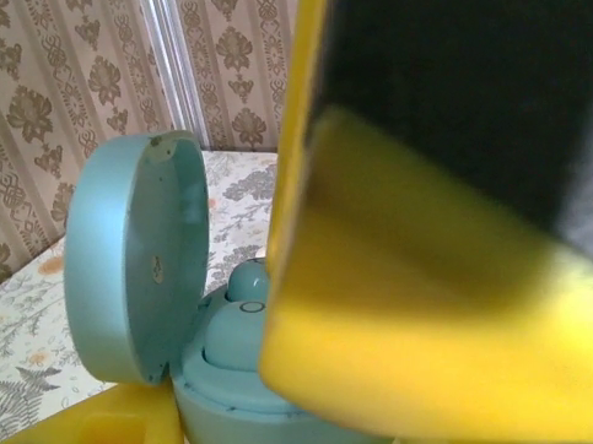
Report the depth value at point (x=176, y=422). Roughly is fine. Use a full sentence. In camera coordinates, point (x=176, y=422) has a depth of 3 in.
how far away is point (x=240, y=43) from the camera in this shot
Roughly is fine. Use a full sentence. Along the camera's viewing axis, point (x=240, y=43) is 30 in out.
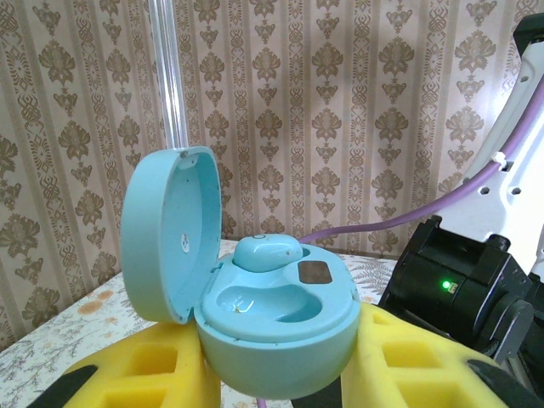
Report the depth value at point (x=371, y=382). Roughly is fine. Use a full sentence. In camera coordinates, point (x=371, y=382) has a depth of 2 in.
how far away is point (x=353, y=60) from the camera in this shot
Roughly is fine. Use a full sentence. Along the camera's viewing axis, point (x=353, y=60) is 28 in out.
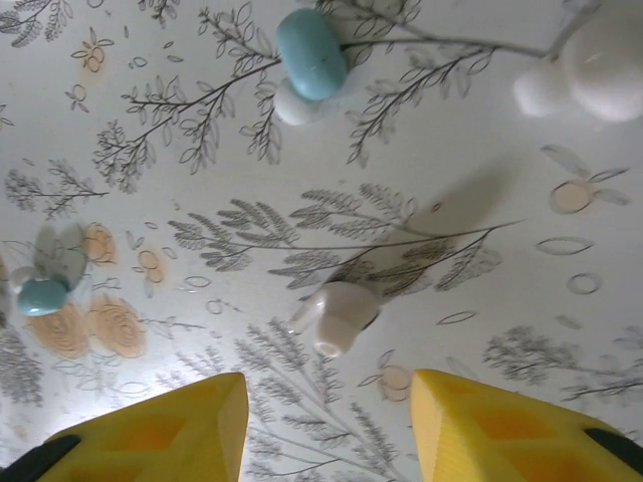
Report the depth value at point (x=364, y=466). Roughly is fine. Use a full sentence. In camera coordinates, point (x=364, y=466) has a depth of 6 in.
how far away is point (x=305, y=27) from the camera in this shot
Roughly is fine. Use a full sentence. Along the camera's viewing axis, point (x=305, y=27) is 4 in out.
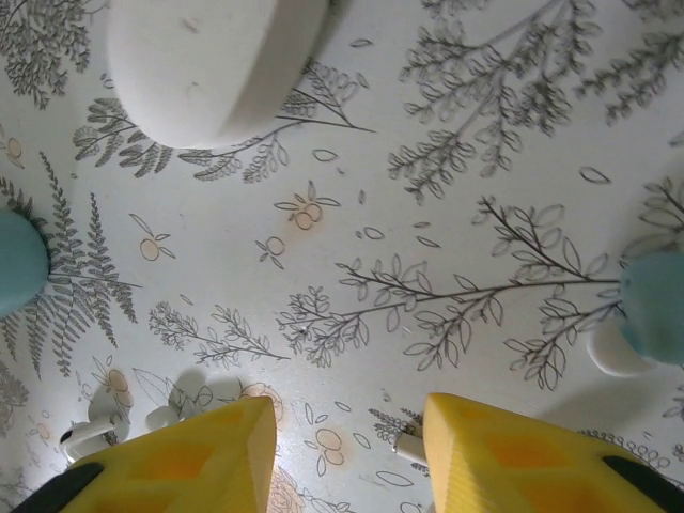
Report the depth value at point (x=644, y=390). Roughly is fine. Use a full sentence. In camera coordinates, point (x=644, y=390) has a depth of 4 in.
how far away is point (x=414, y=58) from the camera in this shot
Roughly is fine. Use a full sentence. Along the camera's viewing axis, point (x=414, y=58) is 4 in out.
